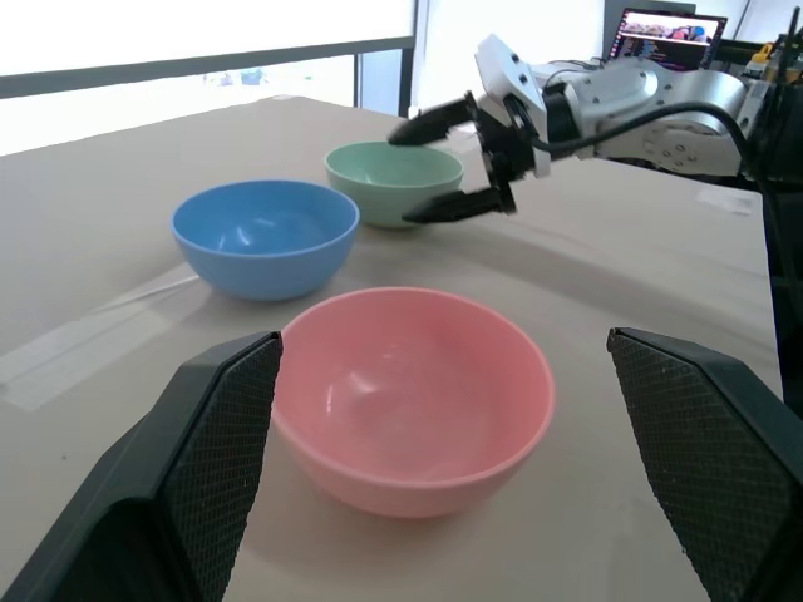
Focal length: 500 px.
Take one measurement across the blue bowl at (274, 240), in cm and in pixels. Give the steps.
Real size ≈ 12.1 cm
Endpoints: (176, 240), (353, 240)
Size in pixels = 353 − 176 = 177 px
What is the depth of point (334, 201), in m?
0.421
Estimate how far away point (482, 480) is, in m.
0.194
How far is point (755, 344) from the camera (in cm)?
35.8
